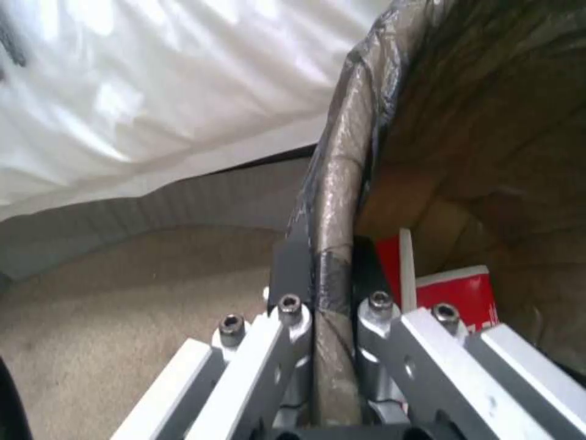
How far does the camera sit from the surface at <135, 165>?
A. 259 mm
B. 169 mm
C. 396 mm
C.

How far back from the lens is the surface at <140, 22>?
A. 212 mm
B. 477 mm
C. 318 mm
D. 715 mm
C.

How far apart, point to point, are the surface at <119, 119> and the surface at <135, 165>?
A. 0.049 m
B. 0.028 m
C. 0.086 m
A.

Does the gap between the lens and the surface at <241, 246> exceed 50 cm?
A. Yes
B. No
A.

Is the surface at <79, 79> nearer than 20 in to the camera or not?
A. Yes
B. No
A.

